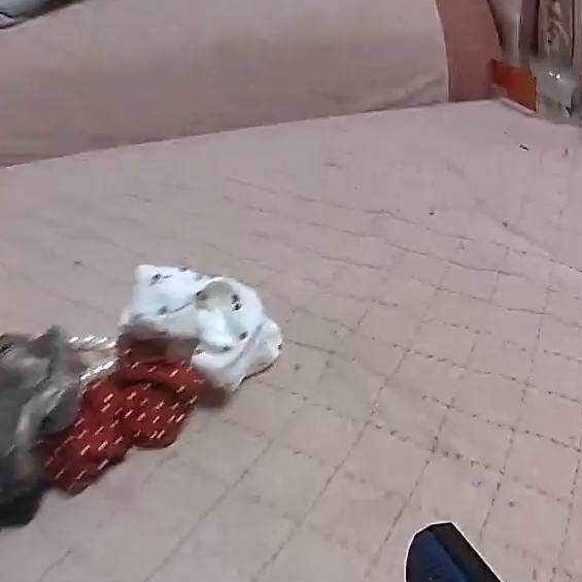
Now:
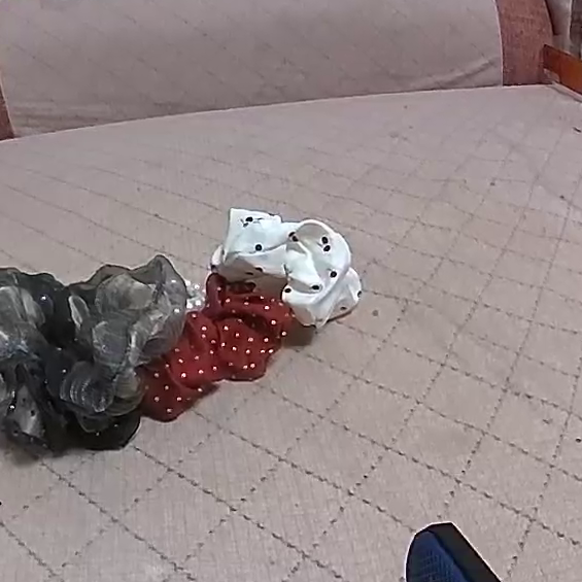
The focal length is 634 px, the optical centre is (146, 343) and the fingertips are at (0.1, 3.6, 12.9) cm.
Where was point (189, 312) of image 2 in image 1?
[87, 384]
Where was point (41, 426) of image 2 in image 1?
out of view
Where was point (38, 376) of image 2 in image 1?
out of view
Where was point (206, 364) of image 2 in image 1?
[109, 436]
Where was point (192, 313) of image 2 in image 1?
[92, 384]
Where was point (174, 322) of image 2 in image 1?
[70, 397]
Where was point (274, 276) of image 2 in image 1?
[183, 338]
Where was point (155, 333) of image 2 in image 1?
[50, 410]
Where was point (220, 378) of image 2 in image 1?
[128, 448]
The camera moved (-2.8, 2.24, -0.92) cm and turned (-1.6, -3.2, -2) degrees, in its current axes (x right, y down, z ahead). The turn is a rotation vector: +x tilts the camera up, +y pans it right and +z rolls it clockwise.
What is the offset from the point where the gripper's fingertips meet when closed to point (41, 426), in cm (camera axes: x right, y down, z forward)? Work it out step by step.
Match in image 1: out of view, so can't triangulate
Estimated depth: about 26.1 cm
Right of the camera = (x - centre x) * depth / focal length = (41 - 146) * 26.1 / 634 = -4.3 cm
Down from the camera = (y - centre y) * depth / focal length = (426 - 343) * 26.1 / 634 = 3.4 cm
Offset = (right, down, depth) - fingertips = (-4.3, 3.4, 26.1) - (0.1, 3.6, 12.9) = (-4.4, -0.2, 13.2) cm
Between the fingers? no
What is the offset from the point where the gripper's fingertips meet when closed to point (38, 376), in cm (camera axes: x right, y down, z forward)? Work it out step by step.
Match in image 1: out of view, so can't triangulate
Estimated depth: about 25.4 cm
Right of the camera = (x - centre x) * depth / focal length = (38 - 146) * 25.4 / 634 = -4.3 cm
Down from the camera = (y - centre y) * depth / focal length = (376 - 343) * 25.4 / 634 = 1.3 cm
Offset = (right, down, depth) - fingertips = (-4.3, 1.3, 25.4) - (0.1, 3.6, 12.9) = (-4.4, -2.3, 12.5) cm
Between the fingers? no
